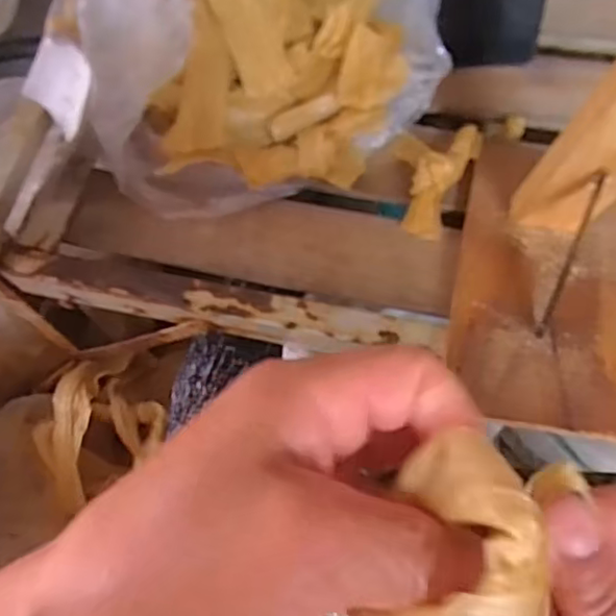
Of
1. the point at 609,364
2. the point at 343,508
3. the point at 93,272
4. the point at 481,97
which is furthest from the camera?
the point at 481,97

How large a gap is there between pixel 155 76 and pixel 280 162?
93 mm

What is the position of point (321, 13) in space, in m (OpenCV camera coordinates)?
(0.009, -0.191, 0.413)

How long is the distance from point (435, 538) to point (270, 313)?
0.795ft

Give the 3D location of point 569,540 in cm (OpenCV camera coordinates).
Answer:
(6.9, 6.1, 18.0)

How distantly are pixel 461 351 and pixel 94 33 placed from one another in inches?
11.25

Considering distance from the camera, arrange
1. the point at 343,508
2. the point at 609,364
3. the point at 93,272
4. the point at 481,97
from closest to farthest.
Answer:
the point at 343,508
the point at 609,364
the point at 93,272
the point at 481,97

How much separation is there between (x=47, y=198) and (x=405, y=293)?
9.57 inches

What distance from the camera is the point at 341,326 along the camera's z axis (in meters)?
0.391

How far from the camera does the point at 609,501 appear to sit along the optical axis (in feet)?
0.628

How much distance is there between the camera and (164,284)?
40.2 centimetres

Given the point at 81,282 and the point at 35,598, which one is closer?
the point at 35,598

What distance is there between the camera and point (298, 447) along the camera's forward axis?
16.4cm

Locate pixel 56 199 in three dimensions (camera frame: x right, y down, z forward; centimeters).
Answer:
(-16.9, -7.3, 42.8)

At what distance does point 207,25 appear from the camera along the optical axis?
406 millimetres

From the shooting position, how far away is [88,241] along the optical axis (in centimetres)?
41.7

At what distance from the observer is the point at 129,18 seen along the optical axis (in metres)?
0.389

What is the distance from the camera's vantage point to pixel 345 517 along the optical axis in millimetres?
152

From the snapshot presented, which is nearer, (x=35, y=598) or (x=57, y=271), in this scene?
(x=35, y=598)

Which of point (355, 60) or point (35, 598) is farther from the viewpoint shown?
point (355, 60)

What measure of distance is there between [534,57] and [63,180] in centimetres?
33.1

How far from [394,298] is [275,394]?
0.237 metres

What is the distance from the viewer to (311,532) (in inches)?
5.77
